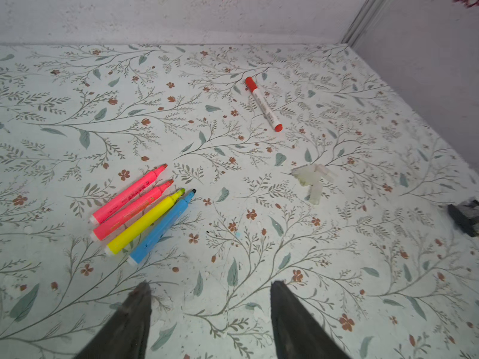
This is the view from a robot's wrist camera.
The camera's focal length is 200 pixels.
Operator: The caps seen at [315, 194] — how far ahead of the fingertips along the approach axis, in millimetres? Answer in JSON.
Robot: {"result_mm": 219}
Operator: Need the left-right offset of the caps seen at [315, 194] wrt the fingertips. (in millimetres) Answer in JSON. Count left as positive.
Robot: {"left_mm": -172}
